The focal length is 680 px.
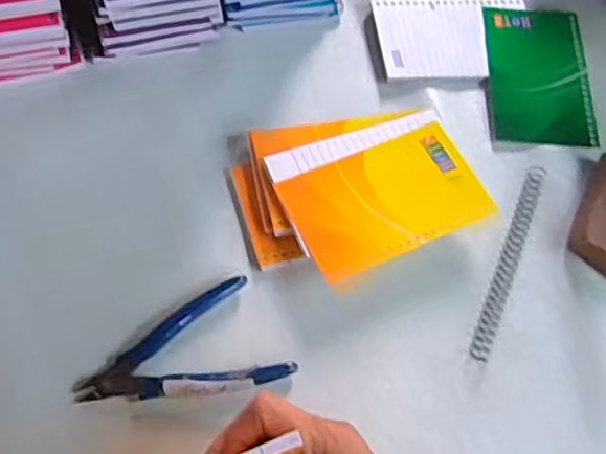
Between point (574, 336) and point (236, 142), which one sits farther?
point (236, 142)

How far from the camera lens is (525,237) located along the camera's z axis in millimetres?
471

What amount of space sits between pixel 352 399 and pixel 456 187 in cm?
15.9

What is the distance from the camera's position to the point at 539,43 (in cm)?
55.2

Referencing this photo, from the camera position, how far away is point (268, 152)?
1.529 ft

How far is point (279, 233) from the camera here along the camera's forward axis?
0.45m

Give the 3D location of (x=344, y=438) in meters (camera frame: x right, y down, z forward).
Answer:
(0.021, 0.105, 0.336)

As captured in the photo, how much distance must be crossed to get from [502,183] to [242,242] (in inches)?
7.62

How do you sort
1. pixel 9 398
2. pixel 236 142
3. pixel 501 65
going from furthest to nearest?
1. pixel 501 65
2. pixel 236 142
3. pixel 9 398

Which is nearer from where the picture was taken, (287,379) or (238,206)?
(287,379)

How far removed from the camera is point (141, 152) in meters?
0.49

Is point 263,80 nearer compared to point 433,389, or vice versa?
point 433,389

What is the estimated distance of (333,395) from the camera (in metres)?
0.41

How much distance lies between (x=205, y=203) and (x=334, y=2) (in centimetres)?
20.2

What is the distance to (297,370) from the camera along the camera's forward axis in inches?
16.43

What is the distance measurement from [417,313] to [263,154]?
14.9 cm

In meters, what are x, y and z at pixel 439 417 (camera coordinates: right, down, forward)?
(0.083, 0.116, 0.414)

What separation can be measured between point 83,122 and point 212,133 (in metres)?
0.09

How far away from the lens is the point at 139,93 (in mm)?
506

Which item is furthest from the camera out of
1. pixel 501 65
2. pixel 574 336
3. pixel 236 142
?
pixel 501 65

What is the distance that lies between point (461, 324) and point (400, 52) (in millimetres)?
222

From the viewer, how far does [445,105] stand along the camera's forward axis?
0.53 m

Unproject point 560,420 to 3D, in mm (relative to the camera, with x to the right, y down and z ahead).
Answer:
(157, 118, 418)
